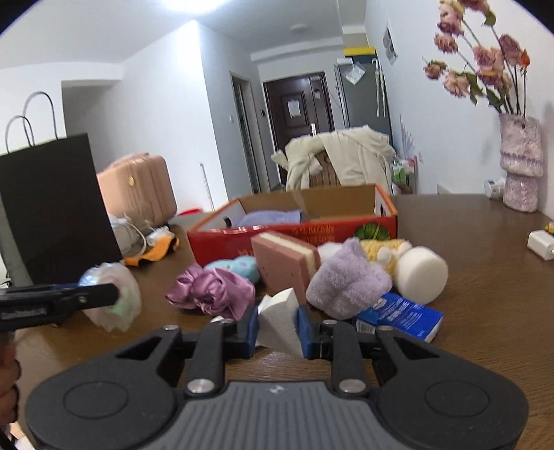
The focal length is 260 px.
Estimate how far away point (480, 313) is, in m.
0.21
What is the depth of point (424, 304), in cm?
24.8
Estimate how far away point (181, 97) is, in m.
2.50
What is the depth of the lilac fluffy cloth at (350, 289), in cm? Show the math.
Physical size ≈ 5.0 cm
Endpoints: (325, 262), (369, 308)
Size in pixels = √((369 - 325)² + (308 - 262)²) = 64 px
Distance = focal length × physical size / size in pixels = 260 × 5.0 / 64 = 20.3 cm
